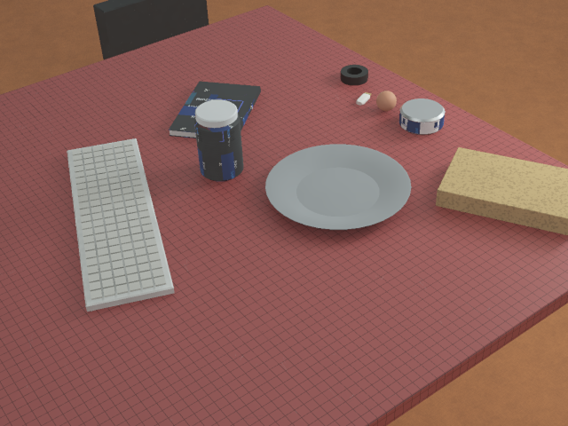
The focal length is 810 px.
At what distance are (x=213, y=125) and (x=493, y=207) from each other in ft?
1.583

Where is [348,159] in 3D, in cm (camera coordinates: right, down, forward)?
(11.6, -9.7, 147.0)

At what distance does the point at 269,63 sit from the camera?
1795 millimetres

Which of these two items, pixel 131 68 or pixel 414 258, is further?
pixel 131 68

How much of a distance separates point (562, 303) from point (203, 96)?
32.46 inches

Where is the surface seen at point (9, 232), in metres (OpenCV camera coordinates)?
(-0.457, 0.032, 1.355)

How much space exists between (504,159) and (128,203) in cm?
65.1

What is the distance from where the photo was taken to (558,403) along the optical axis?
7.184 ft

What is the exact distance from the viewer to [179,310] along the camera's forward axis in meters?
1.195

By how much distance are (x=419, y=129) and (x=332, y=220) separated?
31.5 cm

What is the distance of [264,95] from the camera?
66.30 inches

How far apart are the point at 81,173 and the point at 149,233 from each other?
0.229 meters

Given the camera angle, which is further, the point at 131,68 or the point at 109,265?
the point at 131,68

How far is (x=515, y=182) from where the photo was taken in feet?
4.452

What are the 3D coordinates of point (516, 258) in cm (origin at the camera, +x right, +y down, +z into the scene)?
(36.0, 7.1, 125.7)

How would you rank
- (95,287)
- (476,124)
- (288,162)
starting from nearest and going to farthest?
(95,287)
(288,162)
(476,124)

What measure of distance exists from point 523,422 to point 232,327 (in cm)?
127.0

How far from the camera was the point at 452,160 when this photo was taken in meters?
1.416

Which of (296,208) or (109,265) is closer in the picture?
(109,265)

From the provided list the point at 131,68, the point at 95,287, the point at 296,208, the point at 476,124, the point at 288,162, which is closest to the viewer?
the point at 95,287

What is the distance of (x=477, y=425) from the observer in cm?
214.3

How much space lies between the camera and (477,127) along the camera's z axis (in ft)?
5.111

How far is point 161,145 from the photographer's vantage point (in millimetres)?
1549
